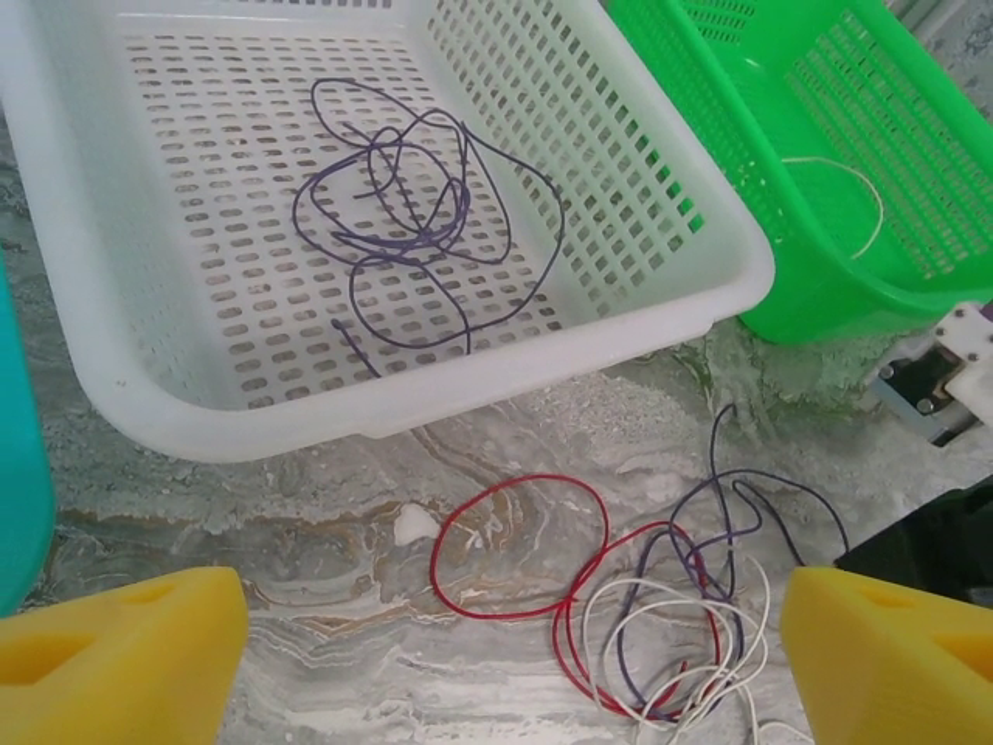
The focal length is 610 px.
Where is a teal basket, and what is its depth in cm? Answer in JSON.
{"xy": [25, 492], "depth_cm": 13.2}
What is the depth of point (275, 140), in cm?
33.6
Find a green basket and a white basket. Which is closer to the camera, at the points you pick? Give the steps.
Green basket: pixel (778, 81), depth ≈ 57.0 cm
White basket: pixel (166, 132), depth ≈ 31.4 cm
Comparison: 31.4 < 57.0
Closer: white basket
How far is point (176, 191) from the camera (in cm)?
29.8
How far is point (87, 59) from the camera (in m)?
0.277
